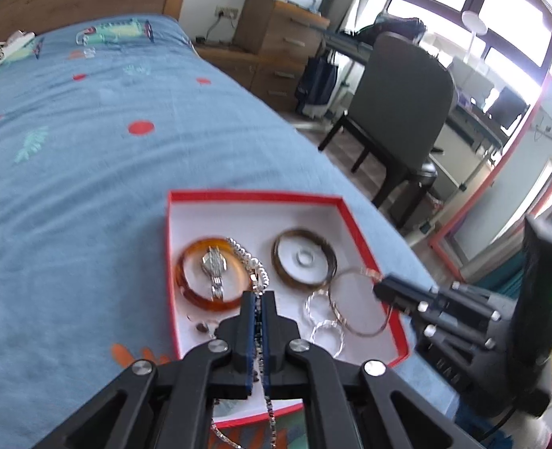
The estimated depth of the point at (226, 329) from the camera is 0.09 metres.
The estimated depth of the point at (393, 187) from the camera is 0.87 metres.
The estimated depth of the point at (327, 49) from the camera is 1.40 metres.
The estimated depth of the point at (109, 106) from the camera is 0.34 metres.
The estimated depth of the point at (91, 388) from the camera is 0.11 metres.
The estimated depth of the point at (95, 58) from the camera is 0.51 metres.
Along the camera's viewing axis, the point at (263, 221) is 0.28 metres out.
